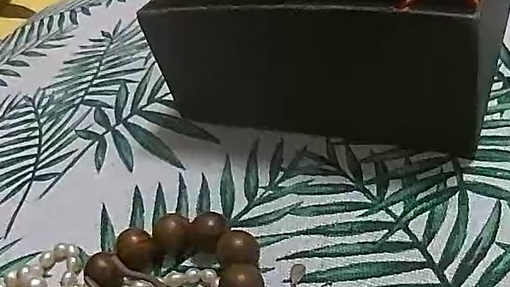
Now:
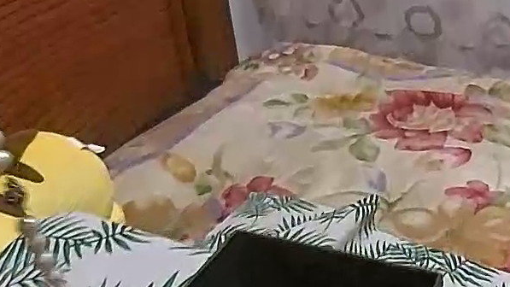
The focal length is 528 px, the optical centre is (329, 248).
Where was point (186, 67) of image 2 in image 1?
out of view
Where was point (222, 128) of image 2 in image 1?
out of view
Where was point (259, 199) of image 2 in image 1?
hidden
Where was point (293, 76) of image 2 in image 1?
out of view
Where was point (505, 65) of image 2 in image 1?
out of view
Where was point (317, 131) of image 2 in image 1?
out of view
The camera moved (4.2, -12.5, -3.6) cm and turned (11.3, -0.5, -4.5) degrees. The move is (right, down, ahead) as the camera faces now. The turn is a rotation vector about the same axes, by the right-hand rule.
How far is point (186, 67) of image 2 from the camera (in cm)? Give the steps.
Same point in image 1: out of view, so can't triangulate
Estimated depth ~ 132.5 cm
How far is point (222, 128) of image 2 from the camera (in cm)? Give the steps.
Same point in image 1: out of view, so can't triangulate
Estimated depth ~ 110.2 cm
